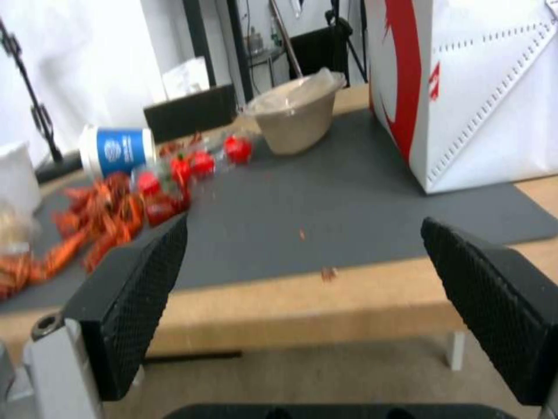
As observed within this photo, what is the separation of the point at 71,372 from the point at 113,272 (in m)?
0.03

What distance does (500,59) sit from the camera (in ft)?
0.71

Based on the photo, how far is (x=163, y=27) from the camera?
859 millimetres

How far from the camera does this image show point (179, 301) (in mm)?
232

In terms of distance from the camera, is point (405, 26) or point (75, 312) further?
point (405, 26)

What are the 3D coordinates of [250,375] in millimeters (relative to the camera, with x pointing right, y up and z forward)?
(-117, -478, 1127)

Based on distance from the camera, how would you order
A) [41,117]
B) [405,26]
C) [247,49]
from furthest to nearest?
[247,49]
[41,117]
[405,26]

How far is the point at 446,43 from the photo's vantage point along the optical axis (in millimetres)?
215

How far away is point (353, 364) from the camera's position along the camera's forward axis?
3.559ft

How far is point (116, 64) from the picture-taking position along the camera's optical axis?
0.78m

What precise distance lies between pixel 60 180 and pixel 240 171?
0.59 metres

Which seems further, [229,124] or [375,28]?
[229,124]

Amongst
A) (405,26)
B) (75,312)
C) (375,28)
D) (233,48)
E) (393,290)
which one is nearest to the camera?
(75,312)

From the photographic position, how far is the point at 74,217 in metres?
0.38

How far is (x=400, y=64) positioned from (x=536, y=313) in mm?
252

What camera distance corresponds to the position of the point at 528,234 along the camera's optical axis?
19.5 centimetres

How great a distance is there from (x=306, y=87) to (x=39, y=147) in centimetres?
95.0

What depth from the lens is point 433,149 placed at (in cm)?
24.3

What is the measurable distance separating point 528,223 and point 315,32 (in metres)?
2.61

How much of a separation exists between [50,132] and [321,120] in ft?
2.51

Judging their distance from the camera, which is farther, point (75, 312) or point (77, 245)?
point (77, 245)

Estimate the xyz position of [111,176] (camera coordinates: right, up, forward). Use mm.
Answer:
(-312, 55, 520)

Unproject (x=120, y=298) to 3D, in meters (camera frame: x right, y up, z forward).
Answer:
(-0.043, -0.017, 0.075)
